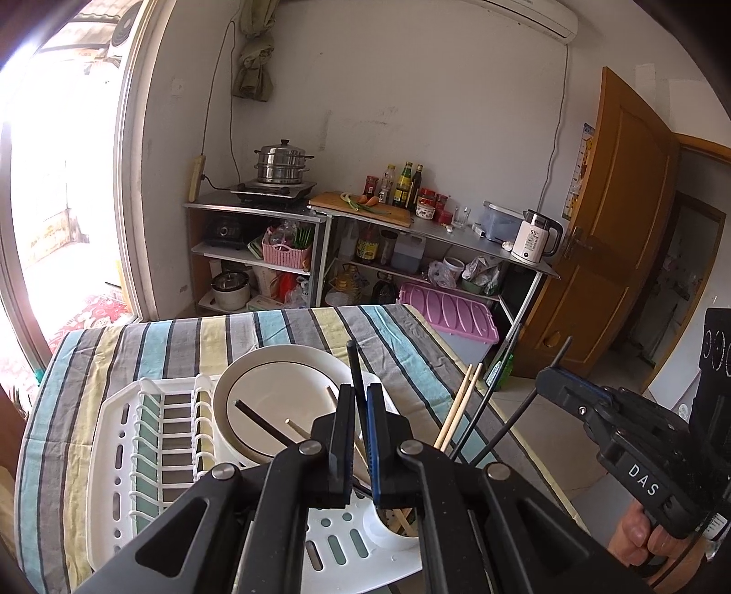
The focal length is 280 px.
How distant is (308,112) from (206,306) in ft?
4.078

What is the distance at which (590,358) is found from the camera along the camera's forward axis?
1.451 m

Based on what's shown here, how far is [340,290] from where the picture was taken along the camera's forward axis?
1.515 m

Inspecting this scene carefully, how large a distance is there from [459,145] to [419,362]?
1346 millimetres

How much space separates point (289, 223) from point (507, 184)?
1.203m

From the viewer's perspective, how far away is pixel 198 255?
1.327 meters

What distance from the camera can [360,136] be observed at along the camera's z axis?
4.237ft

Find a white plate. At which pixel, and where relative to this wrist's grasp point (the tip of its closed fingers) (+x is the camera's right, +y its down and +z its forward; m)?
(274, 389), offset (-0.092, 0.038, 0.150)

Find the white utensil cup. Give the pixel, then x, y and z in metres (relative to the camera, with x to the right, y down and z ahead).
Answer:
(386, 533), at (0.020, 0.175, 0.181)

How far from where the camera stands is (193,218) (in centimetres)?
117.9

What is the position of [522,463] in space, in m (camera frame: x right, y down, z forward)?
(0.228, 0.203, 0.314)

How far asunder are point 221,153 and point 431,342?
1464 millimetres

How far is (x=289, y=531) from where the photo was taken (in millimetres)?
48

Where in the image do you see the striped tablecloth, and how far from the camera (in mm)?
[151,343], 359 mm

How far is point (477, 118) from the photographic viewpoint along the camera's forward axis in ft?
3.718

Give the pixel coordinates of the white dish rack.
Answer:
(119, 439)

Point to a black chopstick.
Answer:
[353,366]

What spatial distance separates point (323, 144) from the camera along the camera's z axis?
1.330 m

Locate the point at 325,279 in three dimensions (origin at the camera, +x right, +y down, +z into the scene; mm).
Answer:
(-191, -205, 1426)

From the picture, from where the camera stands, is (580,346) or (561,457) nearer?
(561,457)

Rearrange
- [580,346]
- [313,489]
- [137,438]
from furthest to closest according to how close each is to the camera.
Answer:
1. [580,346]
2. [137,438]
3. [313,489]

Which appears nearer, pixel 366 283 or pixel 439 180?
pixel 439 180
